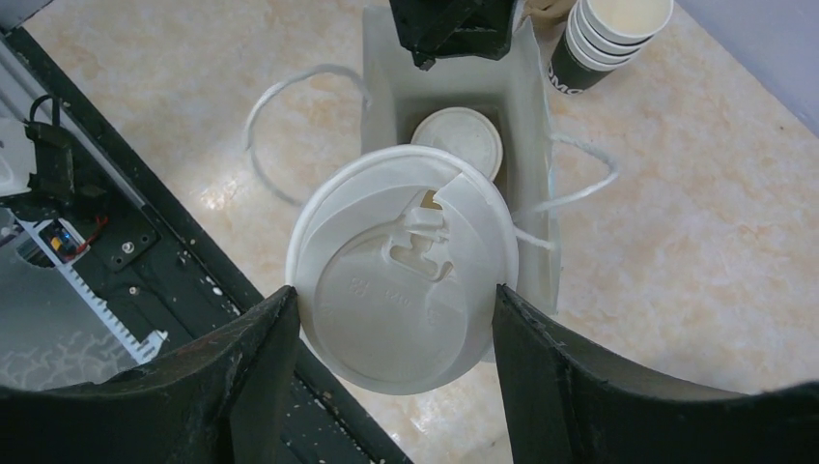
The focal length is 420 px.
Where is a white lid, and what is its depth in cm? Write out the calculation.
Position in the image: (399, 260)
Endpoints: (352, 381), (448, 152)
Size in the image = √((448 - 352)² + (381 - 152)²) = 248 px
True size ≈ 8.7 cm
Distance from the camera = focal length × true size / size in the image = 420 × 8.7 / 248 = 14.7 cm
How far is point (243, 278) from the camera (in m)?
0.529
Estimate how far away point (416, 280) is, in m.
0.146
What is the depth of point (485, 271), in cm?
14.2
